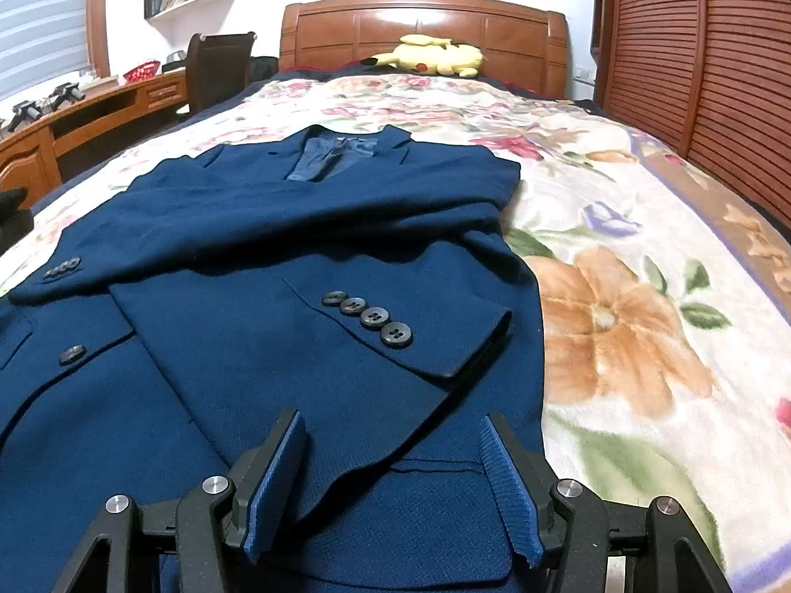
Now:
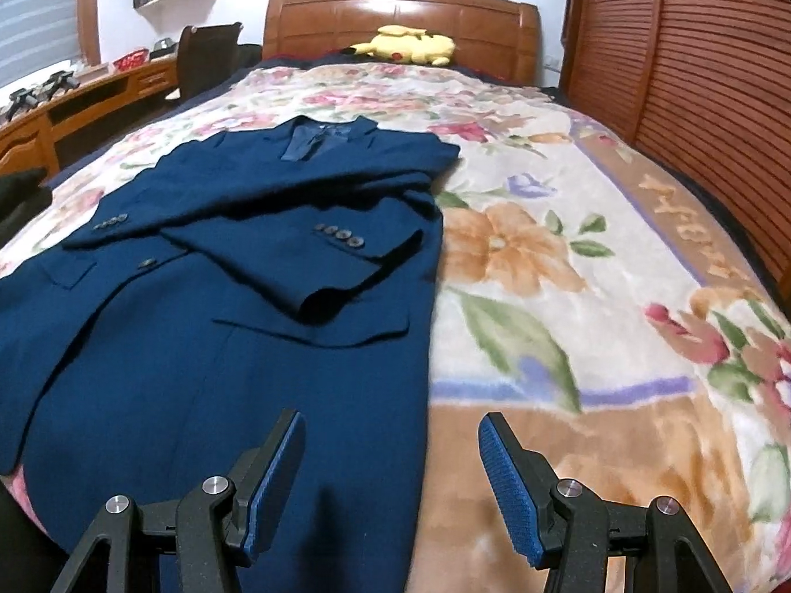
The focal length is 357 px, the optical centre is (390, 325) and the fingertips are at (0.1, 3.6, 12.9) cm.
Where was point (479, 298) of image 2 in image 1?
[604, 438]
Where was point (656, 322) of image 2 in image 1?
[789, 431]
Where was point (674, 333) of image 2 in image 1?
out of view
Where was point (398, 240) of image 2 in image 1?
[476, 335]
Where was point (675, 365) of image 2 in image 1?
out of view
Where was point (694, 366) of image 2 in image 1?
out of view
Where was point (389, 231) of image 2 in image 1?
[453, 311]
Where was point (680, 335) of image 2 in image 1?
out of view
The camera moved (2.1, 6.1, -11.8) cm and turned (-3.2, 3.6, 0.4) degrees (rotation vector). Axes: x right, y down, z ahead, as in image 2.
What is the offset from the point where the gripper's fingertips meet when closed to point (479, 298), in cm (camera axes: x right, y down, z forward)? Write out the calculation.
In image 1: (604, 438)
Lens distortion: too large to triangulate
Estimated depth ≈ 25.9 cm
Right of the camera = (x - centre x) * depth / focal length = (479 - 390) * 25.9 / 357 = 6.5 cm
Down from the camera = (y - centre y) * depth / focal length = (298 - 325) * 25.9 / 357 = -2.0 cm
From the fingertips = (right, down, depth) - fingertips = (6.5, -2.0, 25.9) - (0.1, 3.6, 12.9) = (6.4, -5.6, 13.0) cm
Would the fingertips close on that exact spot? no
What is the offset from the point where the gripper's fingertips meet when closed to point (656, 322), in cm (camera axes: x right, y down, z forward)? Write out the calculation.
In image 1: (789, 431)
Lens distortion: too large to triangulate
Estimated depth ≈ 23.8 cm
Right of the camera ≈ 22.3 cm
Down from the camera ≈ -0.2 cm
From the fingertips = (right, down, depth) - fingertips = (22.3, -0.2, 23.8) - (0.1, 3.6, 12.9) = (22.2, -3.8, 10.9) cm
Would the fingertips close on that exact spot? no
